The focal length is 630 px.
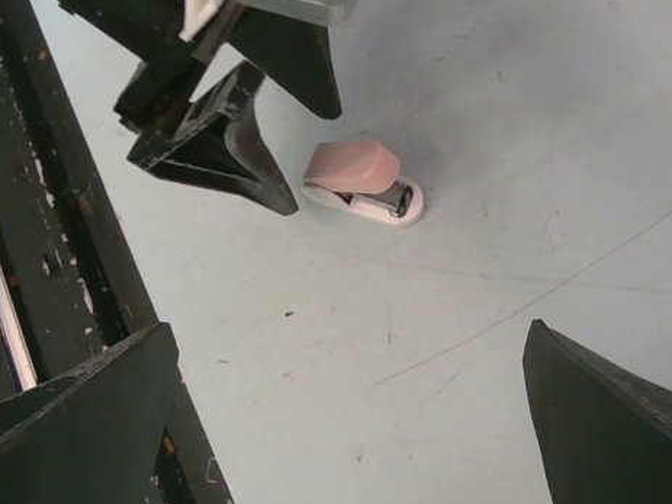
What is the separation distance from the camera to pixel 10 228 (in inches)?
16.11

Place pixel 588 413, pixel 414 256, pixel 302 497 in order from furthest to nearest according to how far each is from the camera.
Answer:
1. pixel 414 256
2. pixel 302 497
3. pixel 588 413

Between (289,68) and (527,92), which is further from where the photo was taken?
(527,92)

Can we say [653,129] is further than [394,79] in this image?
No

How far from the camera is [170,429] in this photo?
353 mm

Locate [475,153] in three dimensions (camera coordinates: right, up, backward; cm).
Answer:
(7.9, 5.5, -35.2)

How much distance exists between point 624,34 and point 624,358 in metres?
0.183

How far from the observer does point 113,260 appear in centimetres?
39.3

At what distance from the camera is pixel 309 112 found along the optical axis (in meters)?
0.384

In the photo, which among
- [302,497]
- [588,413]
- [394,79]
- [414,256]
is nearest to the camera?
[588,413]

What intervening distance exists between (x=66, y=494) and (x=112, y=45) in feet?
1.317

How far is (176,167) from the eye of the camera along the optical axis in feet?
0.985

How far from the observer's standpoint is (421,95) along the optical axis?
370 mm

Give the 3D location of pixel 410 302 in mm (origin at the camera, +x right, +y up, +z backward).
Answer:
(40, -27, -337)

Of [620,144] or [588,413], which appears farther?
[620,144]

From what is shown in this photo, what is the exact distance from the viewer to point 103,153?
410mm

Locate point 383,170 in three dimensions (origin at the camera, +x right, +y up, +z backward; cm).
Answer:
(2.3, 3.9, -30.2)

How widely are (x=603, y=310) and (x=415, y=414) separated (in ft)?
0.359

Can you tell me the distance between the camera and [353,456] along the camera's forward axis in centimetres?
32.2

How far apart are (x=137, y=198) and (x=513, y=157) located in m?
0.228

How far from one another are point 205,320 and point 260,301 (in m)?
0.035

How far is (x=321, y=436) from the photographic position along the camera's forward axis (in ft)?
1.077

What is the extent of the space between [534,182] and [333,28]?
0.528 feet
